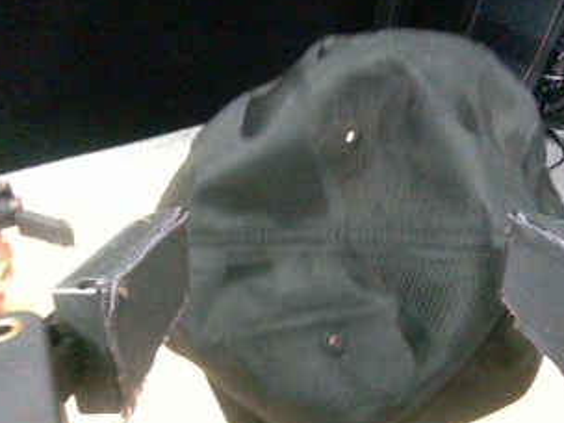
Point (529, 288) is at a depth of 8.3 cm.
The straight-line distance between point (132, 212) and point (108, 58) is 61.5 cm.
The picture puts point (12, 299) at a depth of 37.5 cm.
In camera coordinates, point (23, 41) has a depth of 81.5 cm.
